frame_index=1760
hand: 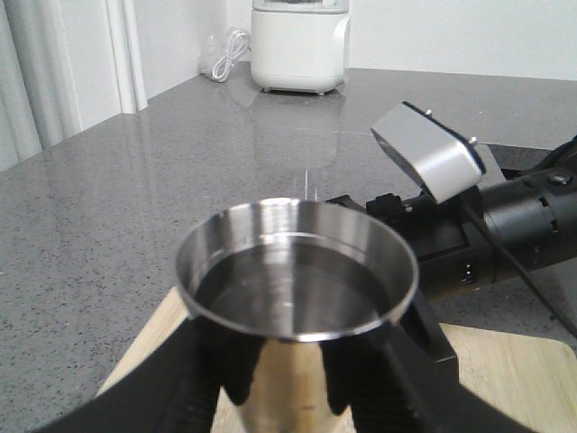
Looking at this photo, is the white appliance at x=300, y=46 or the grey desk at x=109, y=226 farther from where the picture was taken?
The white appliance.

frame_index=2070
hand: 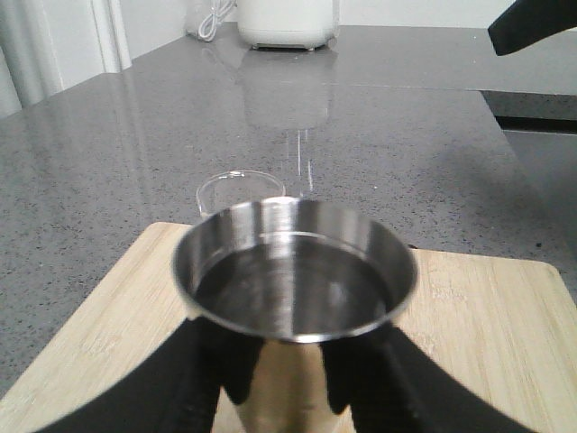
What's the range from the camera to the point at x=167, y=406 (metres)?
0.067 metres.

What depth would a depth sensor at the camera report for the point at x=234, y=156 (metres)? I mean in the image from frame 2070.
0.482 metres.

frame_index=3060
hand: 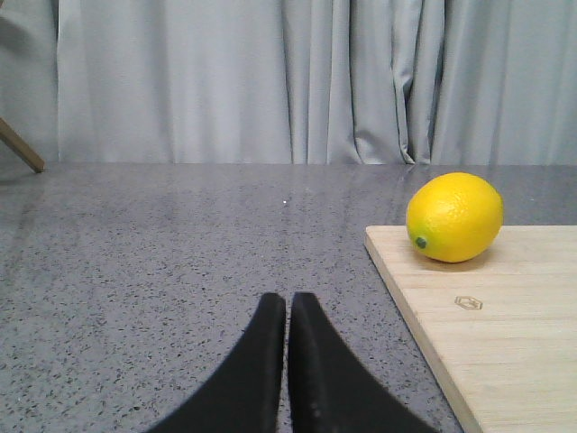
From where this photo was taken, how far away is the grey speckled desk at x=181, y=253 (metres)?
0.407 metres.

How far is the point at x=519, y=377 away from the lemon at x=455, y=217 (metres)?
0.122 metres.

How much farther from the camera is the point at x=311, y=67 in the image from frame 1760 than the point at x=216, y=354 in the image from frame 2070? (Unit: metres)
0.835 metres.

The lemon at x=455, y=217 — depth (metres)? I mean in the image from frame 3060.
0.326 metres.

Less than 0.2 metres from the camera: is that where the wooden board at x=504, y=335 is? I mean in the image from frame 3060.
No.

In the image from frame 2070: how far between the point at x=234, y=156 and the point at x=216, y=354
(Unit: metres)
0.407 metres.

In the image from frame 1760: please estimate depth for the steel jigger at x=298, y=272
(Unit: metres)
0.109 metres.

